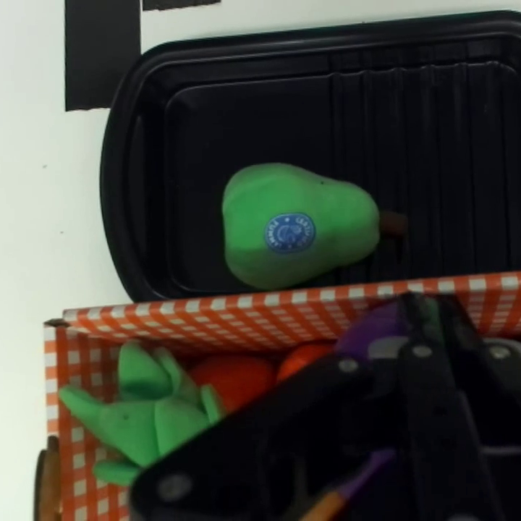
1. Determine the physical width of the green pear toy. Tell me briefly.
That'd be about 49 mm.
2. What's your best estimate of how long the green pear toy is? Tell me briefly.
About 95 mm.
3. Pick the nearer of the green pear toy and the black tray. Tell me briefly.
That's the green pear toy.
